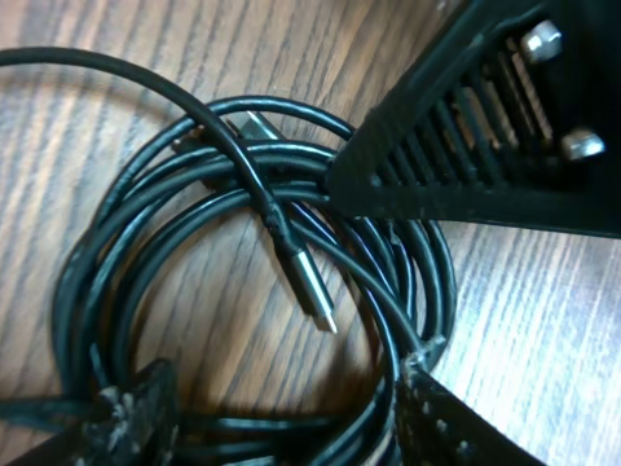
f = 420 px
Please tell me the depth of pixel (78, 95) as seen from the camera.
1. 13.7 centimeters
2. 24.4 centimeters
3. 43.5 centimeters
1
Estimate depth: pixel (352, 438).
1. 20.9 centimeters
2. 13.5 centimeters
2
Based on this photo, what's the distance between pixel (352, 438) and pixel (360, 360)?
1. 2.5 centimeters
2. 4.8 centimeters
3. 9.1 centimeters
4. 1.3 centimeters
1
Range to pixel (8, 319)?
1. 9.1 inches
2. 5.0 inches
2
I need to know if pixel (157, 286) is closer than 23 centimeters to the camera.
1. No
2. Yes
2
